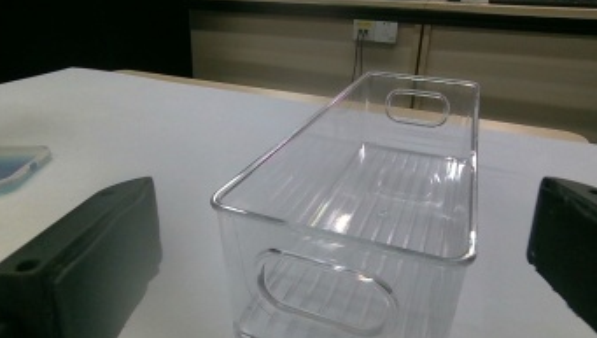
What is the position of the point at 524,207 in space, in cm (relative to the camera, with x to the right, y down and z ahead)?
(17.1, 2.9, 28.2)

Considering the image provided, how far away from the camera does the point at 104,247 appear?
66mm

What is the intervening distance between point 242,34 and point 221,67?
199 millimetres

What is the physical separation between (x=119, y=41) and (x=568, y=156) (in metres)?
1.552

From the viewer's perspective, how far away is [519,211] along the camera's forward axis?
0.277m

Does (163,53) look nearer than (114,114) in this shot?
No

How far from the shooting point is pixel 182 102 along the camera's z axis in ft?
1.648

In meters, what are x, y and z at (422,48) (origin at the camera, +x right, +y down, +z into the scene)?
(0.483, -0.469, 1.454)

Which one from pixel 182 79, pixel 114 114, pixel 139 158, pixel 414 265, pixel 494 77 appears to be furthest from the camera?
pixel 494 77

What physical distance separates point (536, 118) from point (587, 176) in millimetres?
1278

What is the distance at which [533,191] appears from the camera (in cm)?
30.2

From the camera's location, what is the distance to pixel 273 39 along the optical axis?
5.362ft

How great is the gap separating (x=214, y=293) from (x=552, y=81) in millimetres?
1532

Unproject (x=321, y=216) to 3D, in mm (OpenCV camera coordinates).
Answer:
(16, 34, 272)

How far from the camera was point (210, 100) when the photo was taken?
1.663 feet

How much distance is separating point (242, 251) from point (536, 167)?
0.304 meters

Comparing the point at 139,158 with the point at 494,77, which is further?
the point at 494,77

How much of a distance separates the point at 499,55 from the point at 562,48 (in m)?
0.198

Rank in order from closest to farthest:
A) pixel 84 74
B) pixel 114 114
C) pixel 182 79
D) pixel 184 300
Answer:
pixel 184 300 → pixel 114 114 → pixel 84 74 → pixel 182 79

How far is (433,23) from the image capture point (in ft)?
3.465

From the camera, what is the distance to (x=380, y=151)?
365 millimetres

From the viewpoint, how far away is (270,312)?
169 millimetres

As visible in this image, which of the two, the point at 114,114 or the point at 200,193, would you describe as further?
the point at 114,114
